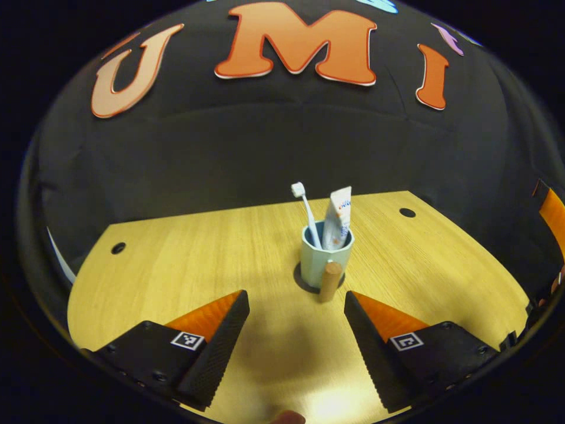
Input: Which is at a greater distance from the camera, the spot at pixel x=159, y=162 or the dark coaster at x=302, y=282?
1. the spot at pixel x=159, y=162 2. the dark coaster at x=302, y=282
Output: 1
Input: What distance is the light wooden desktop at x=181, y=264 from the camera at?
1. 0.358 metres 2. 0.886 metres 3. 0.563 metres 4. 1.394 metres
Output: 1
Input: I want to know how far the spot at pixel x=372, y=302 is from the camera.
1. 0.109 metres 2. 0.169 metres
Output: 1
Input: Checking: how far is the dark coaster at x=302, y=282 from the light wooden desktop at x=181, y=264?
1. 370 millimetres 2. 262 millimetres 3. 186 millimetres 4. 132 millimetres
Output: 2
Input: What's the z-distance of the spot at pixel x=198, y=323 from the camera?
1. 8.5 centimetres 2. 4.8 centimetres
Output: 1
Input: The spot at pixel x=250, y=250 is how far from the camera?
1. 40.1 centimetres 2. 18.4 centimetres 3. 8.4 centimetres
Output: 1
